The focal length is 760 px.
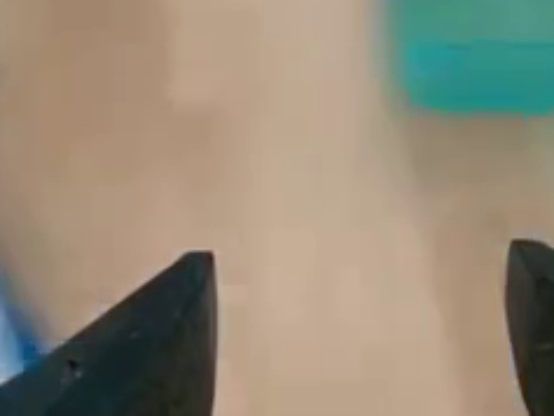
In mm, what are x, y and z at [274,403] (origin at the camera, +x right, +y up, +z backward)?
(-1, -73, -289)

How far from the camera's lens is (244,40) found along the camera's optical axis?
344 mm

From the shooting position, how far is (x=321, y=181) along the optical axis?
1.042 feet

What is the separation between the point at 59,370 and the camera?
7.1 cm

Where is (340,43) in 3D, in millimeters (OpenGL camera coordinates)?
(29, 75, -340)

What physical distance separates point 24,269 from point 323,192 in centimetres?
12.7

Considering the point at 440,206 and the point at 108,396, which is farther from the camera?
the point at 440,206

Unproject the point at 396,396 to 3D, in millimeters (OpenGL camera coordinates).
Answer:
(44, -70, -286)

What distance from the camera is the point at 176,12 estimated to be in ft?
1.156

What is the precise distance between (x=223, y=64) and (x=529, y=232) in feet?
0.494

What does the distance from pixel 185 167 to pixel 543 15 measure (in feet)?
0.571

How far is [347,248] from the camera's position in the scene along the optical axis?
0.307 meters

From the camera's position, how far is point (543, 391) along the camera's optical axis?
3.67 inches

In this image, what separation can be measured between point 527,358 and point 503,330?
0.204m

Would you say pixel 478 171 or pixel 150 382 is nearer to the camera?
pixel 150 382

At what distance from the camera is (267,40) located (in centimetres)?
34.3

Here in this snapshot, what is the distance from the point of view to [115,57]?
1.138 feet

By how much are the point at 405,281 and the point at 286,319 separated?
0.161 feet

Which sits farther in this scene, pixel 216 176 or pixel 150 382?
pixel 216 176

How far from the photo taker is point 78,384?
68mm

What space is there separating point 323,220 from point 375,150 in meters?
0.038
